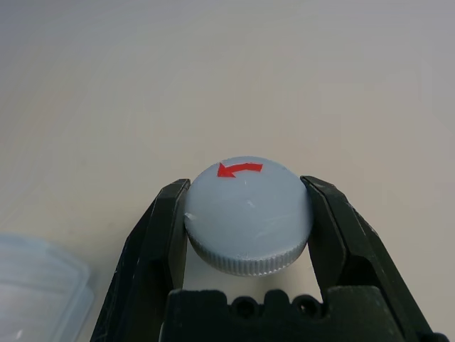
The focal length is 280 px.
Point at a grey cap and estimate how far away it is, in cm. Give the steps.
Location: (249, 217)
Endpoints: (185, 216), (311, 216)
Span in pixels = 311 - 185 = 126 px
Actual span: about 4.9 cm
Depth = focal length * actual span / span in pixels = 280 * 4.9 / 126 = 10.9 cm
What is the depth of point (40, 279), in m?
0.17
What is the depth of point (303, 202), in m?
0.11
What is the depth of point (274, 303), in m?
0.06
